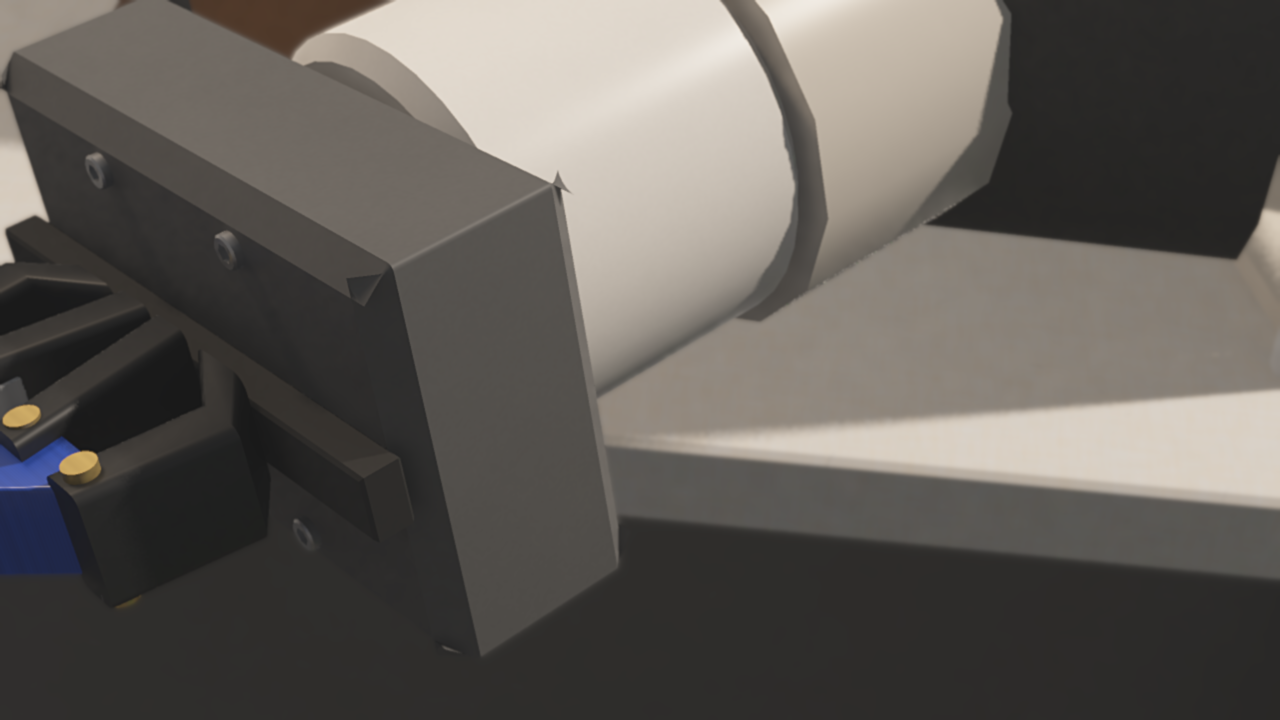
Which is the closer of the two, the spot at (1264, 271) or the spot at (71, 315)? The spot at (71, 315).
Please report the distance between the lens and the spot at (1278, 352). 592 mm.
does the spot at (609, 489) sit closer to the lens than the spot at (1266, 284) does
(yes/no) Yes.
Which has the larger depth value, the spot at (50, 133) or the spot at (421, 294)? The spot at (50, 133).
